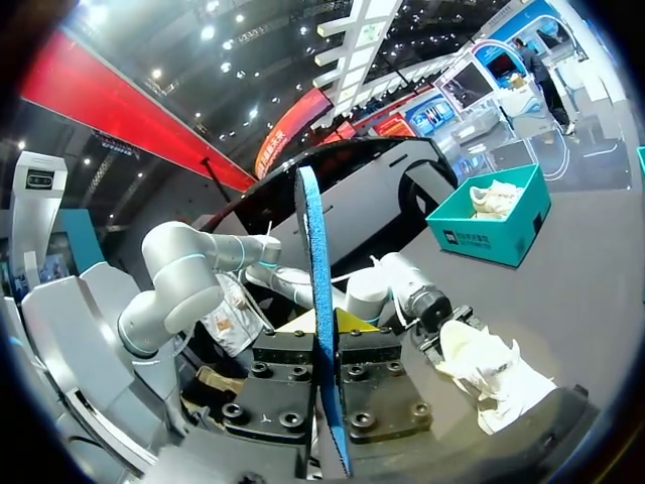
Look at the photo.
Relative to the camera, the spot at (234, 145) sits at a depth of 5.6 m.
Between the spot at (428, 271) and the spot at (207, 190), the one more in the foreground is the spot at (428, 271).
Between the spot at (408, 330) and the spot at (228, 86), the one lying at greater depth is the spot at (228, 86).
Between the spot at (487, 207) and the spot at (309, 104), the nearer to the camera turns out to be the spot at (487, 207).
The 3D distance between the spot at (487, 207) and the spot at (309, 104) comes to 6.2 m.
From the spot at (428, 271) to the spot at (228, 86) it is 5.7 m.
